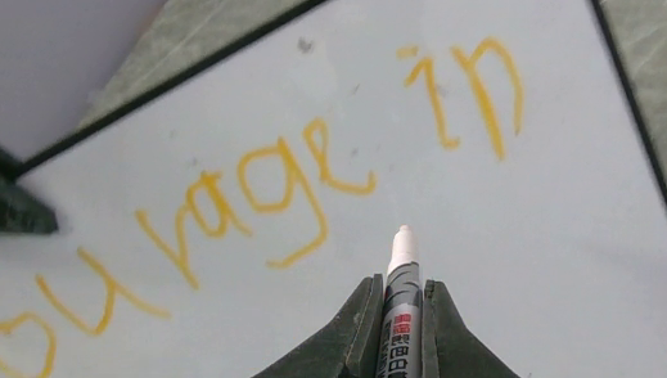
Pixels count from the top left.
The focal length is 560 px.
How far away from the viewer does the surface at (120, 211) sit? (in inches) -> 11.5 inches
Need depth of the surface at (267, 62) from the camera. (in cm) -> 25.5 centimetres
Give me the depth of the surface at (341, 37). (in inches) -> 9.8 inches
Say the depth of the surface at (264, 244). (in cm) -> 28.8 centimetres
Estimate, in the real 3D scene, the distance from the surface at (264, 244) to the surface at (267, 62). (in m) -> 0.090 metres
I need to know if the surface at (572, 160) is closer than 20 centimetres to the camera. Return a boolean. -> false
